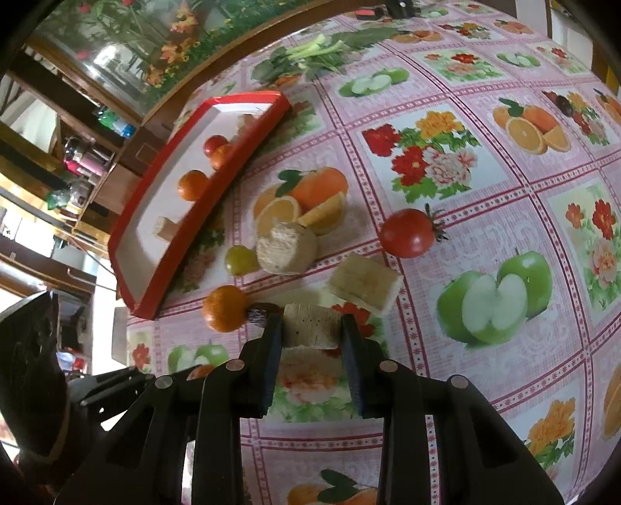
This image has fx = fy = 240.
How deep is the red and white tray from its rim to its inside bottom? 2.7 cm
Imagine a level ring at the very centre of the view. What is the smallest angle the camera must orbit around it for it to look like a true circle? 32°
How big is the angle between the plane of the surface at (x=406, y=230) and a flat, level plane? 17°
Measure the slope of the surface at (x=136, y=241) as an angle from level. 5°
